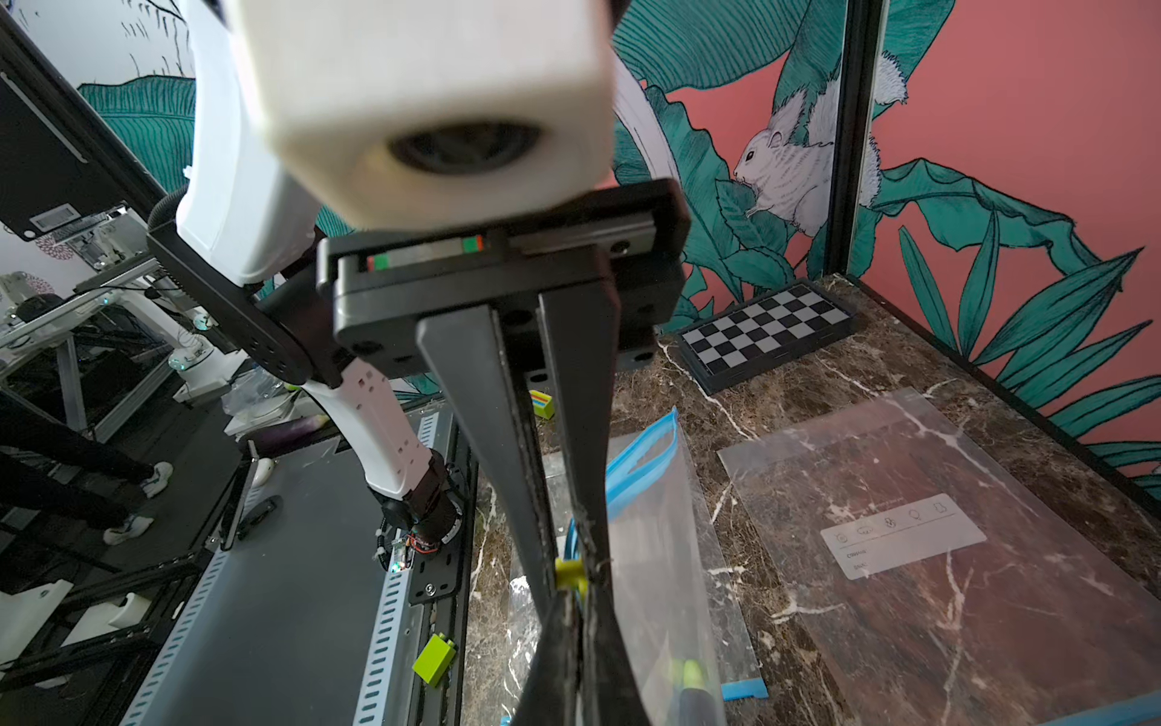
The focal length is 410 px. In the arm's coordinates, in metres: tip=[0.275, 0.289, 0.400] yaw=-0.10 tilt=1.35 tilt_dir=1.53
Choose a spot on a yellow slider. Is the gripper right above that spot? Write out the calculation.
Yellow slider: pixel (570, 575)
Where the gripper would land: below the picture
Gap right in the picture ≈ -0.002 m
Gap up in the picture ≈ 0.007 m
Picture right, in the arm's axes = (cos(yaw), sin(yaw)) = (cos(-0.10), sin(-0.10)) = (0.995, -0.100)
Picture up, in the arm's axes = (-sin(yaw), cos(yaw)) = (0.100, 0.995)
Move = gap right × picture right + gap up × picture up = -0.002 × (0.995, -0.100) + 0.007 × (0.100, 0.995) = (-0.001, 0.007) m
Target = tip + move = (0.275, 0.289) + (-0.001, 0.007) = (0.274, 0.296) m
Length of the move = √((-0.001)² + 0.007²) = 0.007 m
Lined up (within 0.02 m)? 0.007 < 0.02, so yes
